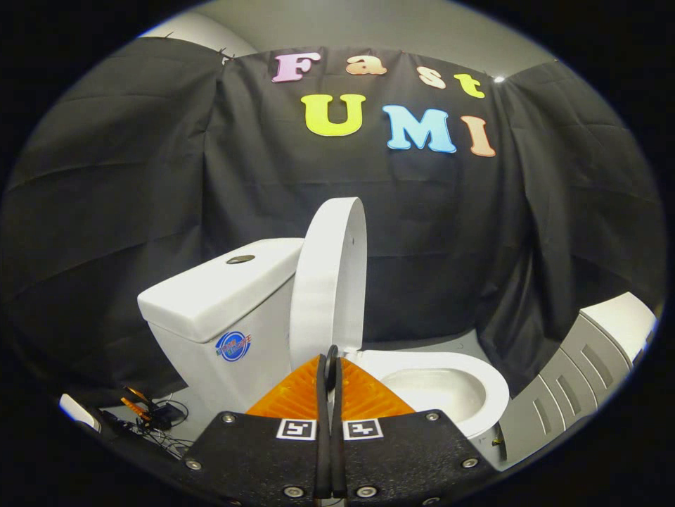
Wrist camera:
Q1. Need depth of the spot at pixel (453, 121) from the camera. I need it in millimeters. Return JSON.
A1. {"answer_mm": 999}

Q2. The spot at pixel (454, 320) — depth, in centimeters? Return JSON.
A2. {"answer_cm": 124.6}

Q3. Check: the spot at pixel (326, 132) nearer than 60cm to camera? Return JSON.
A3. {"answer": false}

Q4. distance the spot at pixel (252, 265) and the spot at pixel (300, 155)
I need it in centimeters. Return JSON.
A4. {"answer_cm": 88.1}

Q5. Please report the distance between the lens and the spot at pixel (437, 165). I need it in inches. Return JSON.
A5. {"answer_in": 41.6}

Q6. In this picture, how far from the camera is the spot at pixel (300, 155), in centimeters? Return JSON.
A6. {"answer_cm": 102.3}

